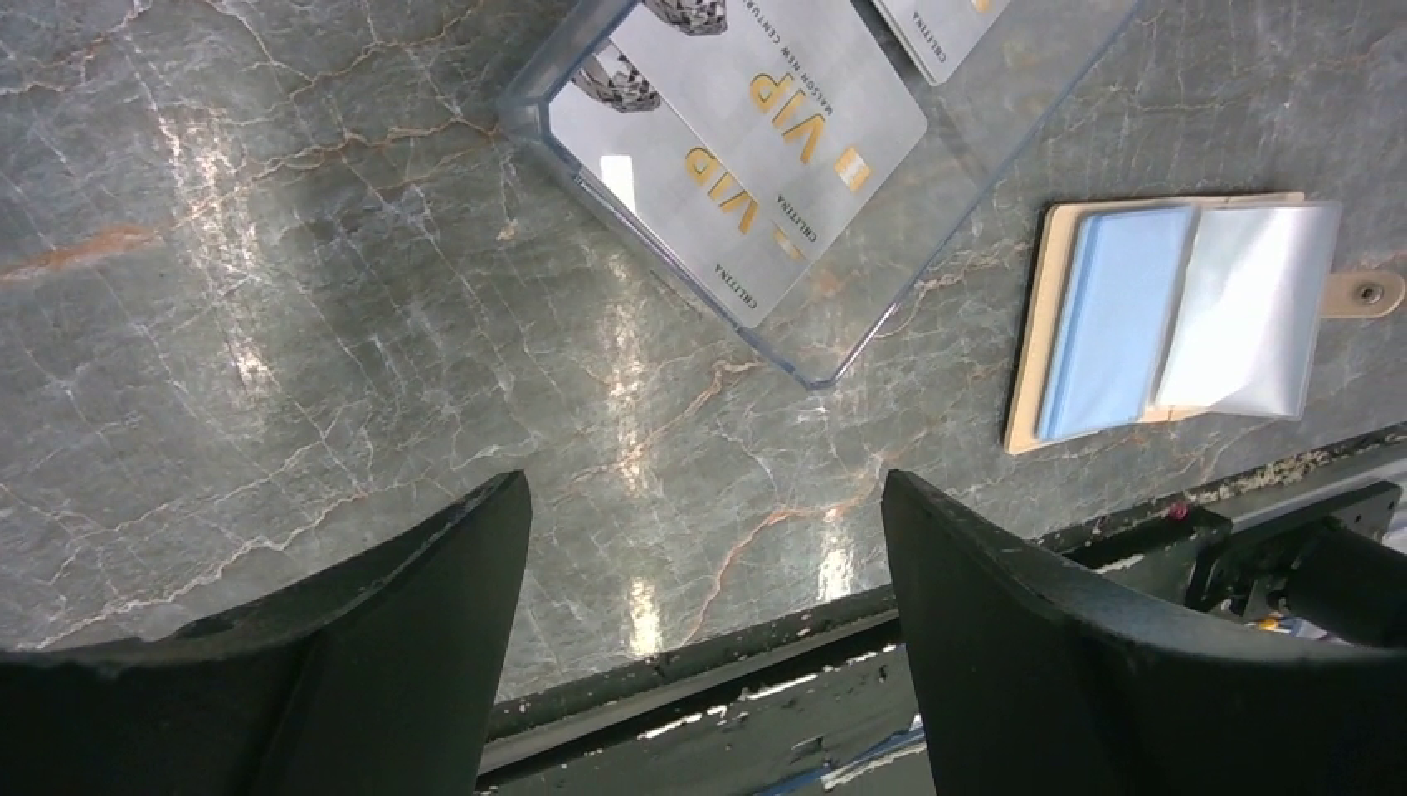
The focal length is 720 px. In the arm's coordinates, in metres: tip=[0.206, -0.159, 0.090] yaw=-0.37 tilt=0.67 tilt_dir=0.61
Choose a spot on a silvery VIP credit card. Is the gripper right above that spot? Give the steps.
Silvery VIP credit card: at (769, 70)
Where the gripper would land: (598, 378)
Gap right in the picture ≈ 0.043 m
Gap up in the picture ≈ 0.086 m
Picture right, in the arm's axes = (cos(yaw), sin(yaw)) = (cos(-0.37), sin(-0.37)) = (0.932, -0.362)
Picture up, in the arm's axes = (-sin(yaw), cos(yaw)) = (0.362, 0.932)
Move = gap right · picture right + gap up · picture up = 0.043 · (0.932, -0.362) + 0.086 · (0.362, 0.932) = (0.071, 0.065) m
Target = tip + move = (0.206, -0.159) + (0.071, 0.065) = (0.277, -0.094) m
Length of the move = √(0.071² + 0.065²) = 0.096 m
Lined up (within 0.02 m)? 0.096 ≥ 0.02, so no
